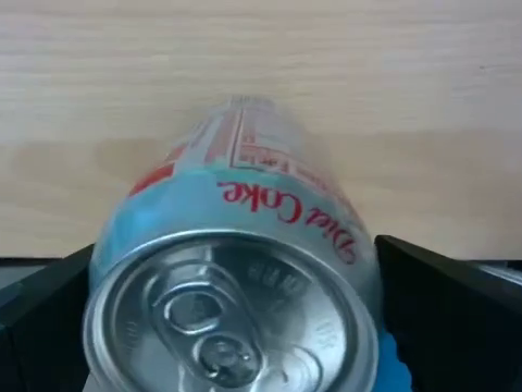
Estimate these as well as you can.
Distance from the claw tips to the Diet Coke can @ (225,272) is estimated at 4 cm.
